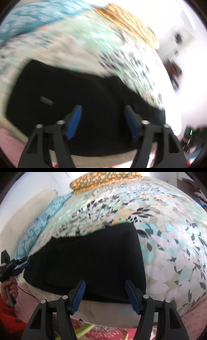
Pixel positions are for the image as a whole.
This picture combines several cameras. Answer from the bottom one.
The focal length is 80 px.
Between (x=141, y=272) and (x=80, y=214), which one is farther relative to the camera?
(x=80, y=214)

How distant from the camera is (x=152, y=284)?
11.6 cm

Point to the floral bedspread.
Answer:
[174, 244]

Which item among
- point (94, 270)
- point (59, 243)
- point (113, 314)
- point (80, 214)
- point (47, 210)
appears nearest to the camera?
point (113, 314)

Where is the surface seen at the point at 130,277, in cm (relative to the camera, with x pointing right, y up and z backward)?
(4.6, -2.9, -12.9)

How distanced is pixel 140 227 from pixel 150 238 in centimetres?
4.9

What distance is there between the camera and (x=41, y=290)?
21.7 centimetres

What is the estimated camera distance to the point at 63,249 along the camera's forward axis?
0.749ft

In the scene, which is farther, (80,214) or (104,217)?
(80,214)

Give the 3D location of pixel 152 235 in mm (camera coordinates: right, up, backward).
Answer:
(119, 62, -160)

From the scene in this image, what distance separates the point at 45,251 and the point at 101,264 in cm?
28.6

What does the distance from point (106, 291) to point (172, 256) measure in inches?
6.12

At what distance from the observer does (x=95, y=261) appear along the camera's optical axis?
0.169 metres

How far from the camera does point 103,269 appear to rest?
15.6 cm

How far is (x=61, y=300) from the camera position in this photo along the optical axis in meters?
0.065

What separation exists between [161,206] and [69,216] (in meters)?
0.532

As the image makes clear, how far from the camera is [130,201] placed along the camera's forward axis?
0.915 feet

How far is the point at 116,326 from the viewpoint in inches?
4.43
